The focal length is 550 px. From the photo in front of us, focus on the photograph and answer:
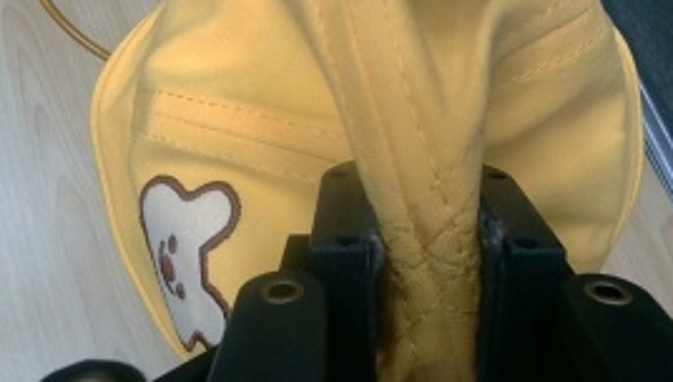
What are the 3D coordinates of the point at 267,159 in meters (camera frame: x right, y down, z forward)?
(-0.015, -0.007, 0.124)

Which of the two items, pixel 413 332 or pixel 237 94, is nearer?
pixel 413 332

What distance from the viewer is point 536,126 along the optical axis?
0.456ft

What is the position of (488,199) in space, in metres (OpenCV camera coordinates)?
(0.026, 0.001, 0.093)

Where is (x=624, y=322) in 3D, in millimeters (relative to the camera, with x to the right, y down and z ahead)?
(35, 16, 65)

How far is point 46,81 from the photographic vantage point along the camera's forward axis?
412 mm

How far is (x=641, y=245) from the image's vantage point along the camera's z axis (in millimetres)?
468

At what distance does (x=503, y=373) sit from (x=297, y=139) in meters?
0.066

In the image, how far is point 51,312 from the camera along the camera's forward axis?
373mm

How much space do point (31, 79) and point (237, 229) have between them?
1.205 ft

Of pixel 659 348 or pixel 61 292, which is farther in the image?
pixel 61 292

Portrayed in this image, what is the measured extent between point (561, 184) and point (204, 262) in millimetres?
97

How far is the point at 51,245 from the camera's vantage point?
0.384 meters

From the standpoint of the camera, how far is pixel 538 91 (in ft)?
0.434

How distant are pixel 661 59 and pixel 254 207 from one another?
58.99 inches

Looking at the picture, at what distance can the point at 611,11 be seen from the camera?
4.384ft

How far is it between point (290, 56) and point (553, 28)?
6.3cm

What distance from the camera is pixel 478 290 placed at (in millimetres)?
89

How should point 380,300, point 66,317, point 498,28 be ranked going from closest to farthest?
point 380,300 → point 498,28 → point 66,317

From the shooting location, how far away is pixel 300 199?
4.83 inches

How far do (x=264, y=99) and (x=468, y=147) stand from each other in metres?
0.052

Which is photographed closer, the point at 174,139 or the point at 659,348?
the point at 659,348

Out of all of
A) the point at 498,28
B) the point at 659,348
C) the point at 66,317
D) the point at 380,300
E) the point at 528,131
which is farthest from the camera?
the point at 66,317
